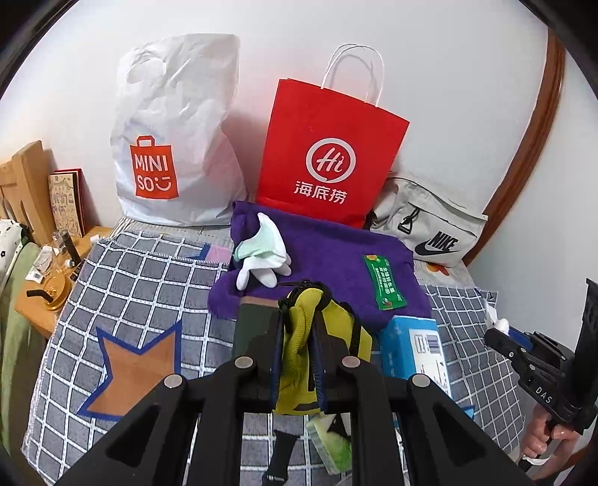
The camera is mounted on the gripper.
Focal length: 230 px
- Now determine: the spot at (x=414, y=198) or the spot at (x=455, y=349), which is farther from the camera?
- the spot at (x=414, y=198)
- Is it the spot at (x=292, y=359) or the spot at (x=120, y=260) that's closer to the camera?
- the spot at (x=292, y=359)
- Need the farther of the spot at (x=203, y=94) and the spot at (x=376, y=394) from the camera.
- the spot at (x=203, y=94)
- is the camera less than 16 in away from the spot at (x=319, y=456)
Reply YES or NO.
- YES
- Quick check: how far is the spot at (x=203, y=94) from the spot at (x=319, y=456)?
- 18.1 in
